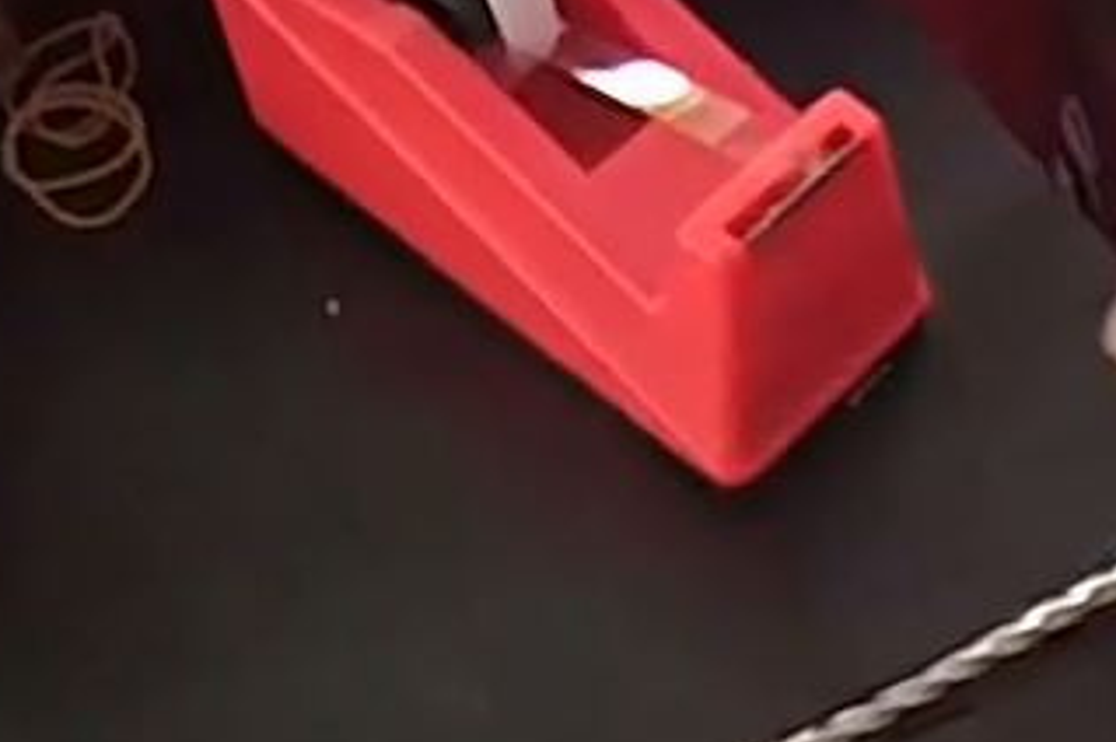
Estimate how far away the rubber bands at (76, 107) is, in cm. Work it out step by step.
Edges: (81, 17), (81, 232)
Real size: about 5.0 cm
Apparent size = 232 - 17 = 215 px
Focal length: about 2080 px
Distance = focal length * real size / apparent size = 2080 * 5.0 / 215 = 48.4 cm
